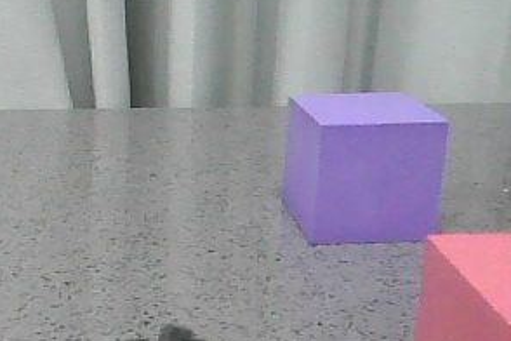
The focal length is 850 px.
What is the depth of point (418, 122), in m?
0.392
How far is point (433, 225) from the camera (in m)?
0.411
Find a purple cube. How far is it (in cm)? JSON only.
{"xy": [367, 152], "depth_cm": 39.4}
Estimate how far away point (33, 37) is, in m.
0.641
